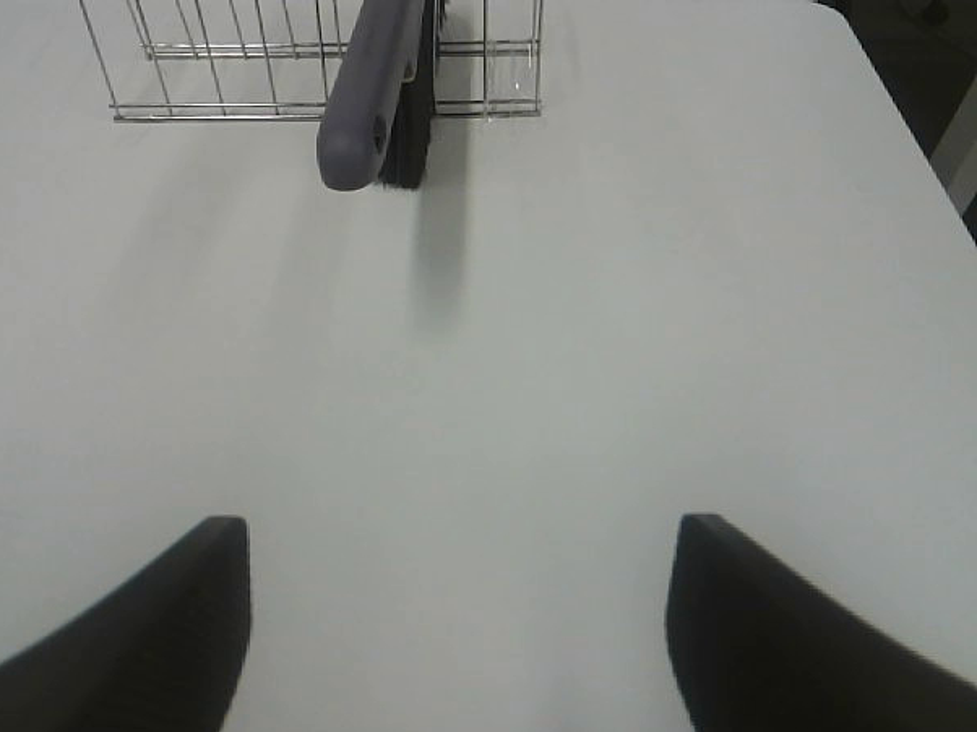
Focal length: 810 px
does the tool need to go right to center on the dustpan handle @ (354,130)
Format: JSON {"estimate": false}
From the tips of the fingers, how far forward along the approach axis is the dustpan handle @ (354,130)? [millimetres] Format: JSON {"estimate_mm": 264}
